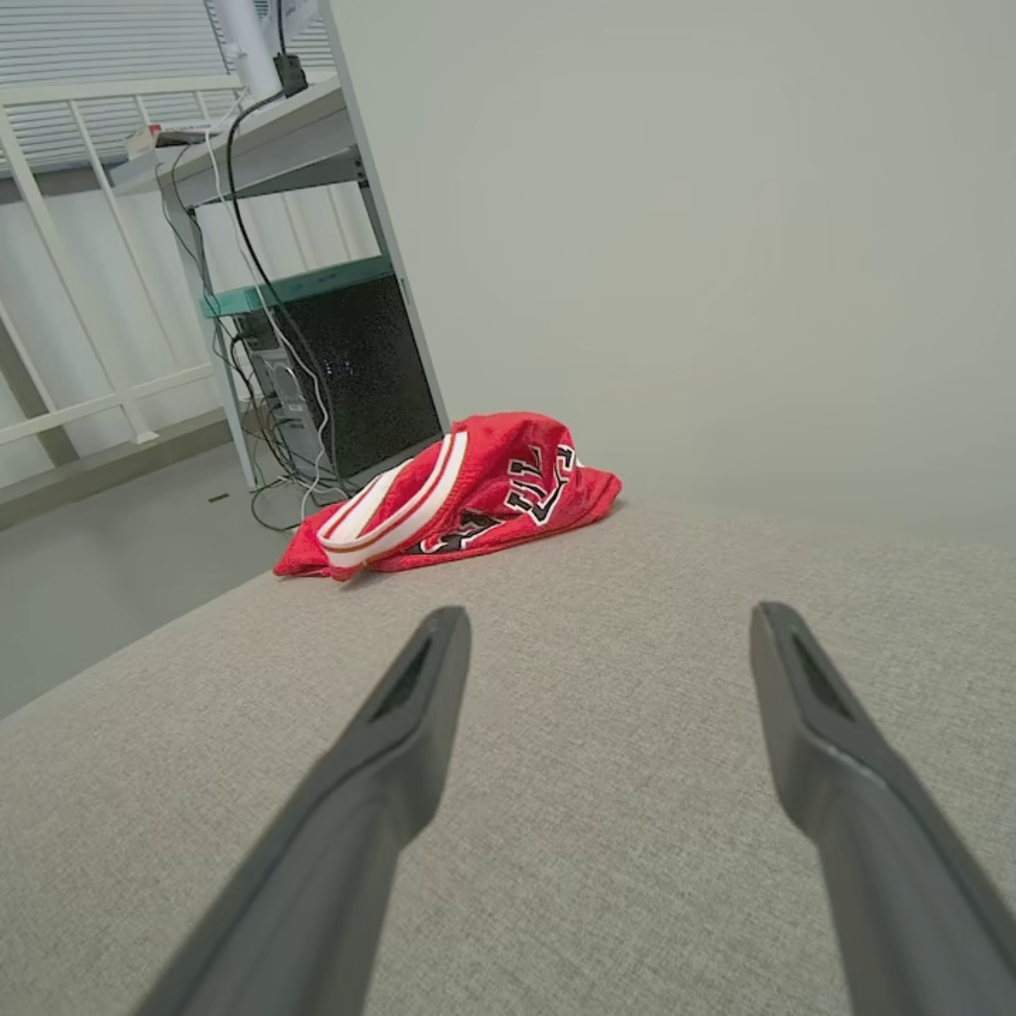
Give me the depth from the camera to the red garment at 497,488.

0.477 m

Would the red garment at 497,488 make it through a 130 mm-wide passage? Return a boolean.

true

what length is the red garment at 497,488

0.214 m

